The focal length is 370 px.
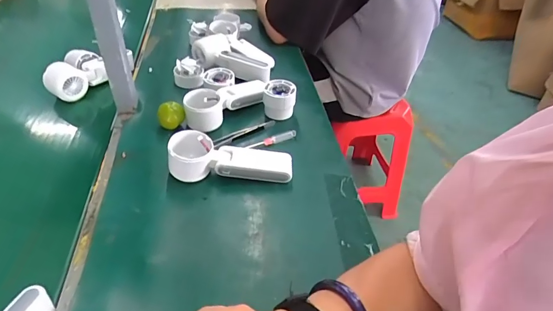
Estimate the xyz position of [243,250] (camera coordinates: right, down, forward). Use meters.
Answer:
(-0.038, 0.112, 0.436)

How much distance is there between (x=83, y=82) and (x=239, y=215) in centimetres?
41.1

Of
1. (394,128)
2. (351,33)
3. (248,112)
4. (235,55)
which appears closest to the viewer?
(248,112)

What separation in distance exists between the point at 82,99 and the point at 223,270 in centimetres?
47.4

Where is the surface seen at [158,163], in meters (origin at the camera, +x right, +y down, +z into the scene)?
(-0.168, 0.012, 0.527)

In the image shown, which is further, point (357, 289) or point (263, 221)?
point (263, 221)

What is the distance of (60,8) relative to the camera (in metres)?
1.362

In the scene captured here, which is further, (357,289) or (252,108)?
(252,108)

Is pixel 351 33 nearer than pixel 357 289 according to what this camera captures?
No

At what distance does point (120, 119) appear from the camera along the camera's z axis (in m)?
0.612

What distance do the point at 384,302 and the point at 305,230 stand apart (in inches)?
5.45

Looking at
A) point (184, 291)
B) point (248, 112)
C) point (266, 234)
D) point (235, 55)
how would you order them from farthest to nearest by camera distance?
1. point (235, 55)
2. point (248, 112)
3. point (266, 234)
4. point (184, 291)

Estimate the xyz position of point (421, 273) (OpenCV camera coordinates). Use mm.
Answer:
(131, 107, 335)

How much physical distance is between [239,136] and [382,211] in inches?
37.34

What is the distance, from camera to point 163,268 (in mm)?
410

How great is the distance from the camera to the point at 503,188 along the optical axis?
0.699 ft

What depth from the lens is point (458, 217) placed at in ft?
0.811

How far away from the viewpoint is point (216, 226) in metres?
0.460

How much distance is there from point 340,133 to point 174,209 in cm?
77.0

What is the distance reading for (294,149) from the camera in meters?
0.579

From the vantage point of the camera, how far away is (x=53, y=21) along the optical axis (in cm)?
132.0

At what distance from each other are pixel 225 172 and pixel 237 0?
2.675ft

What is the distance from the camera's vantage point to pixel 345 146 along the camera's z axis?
1.206m
